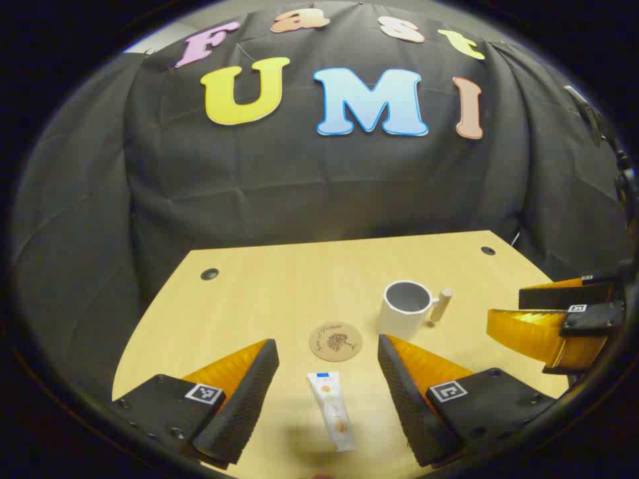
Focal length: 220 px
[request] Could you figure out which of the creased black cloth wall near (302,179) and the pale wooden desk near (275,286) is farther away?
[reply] The creased black cloth wall.
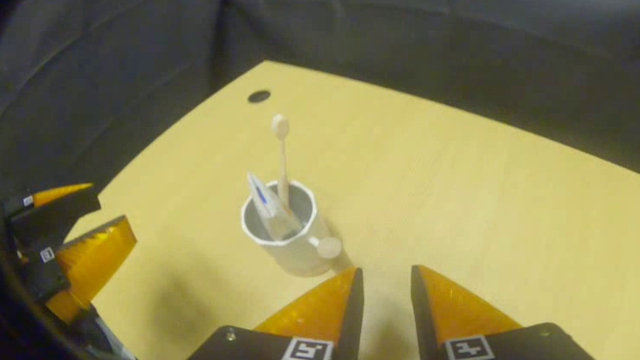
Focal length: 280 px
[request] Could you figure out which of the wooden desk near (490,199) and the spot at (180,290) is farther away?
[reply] The wooden desk near (490,199).
